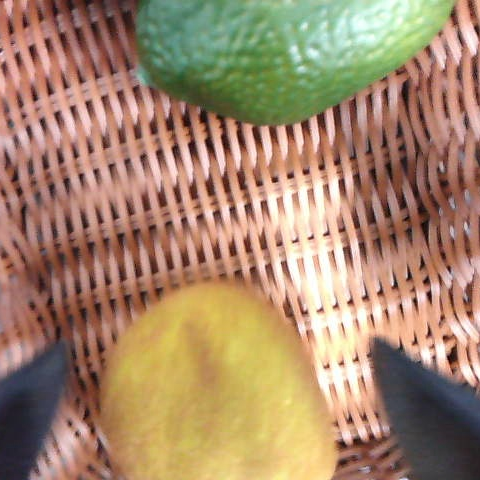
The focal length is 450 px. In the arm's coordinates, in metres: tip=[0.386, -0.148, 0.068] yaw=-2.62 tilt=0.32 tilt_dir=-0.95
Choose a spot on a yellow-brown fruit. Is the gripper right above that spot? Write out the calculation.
Yellow-brown fruit: pixel (214, 390)
Spot straight below the gripper: (225, 349)
Gap right in the image ≈ -0.002 m
Gap up in the image ≈ -0.006 m
Image right, in the arm's axes = (cos(yaw), sin(yaw)) = (cos(-2.62), sin(-2.62)) = (-0.867, -0.498)
Image up, in the arm's axes = (-sin(yaw), cos(yaw)) = (0.498, -0.867)
Move = gap right × image right + gap up × image up = -0.002 × (-0.867, -0.498) + (-0.006) × (0.498, -0.867) = (-0.001, 0.006) m
New position = tip + move = (0.386, -0.148) + (-0.001, 0.006) = (0.385, -0.142) m
Distance to move = √((-0.001)² + 0.006²) = 0.006 m
Lined up (within 0.02 m)? 0.006 < 0.02, so yes
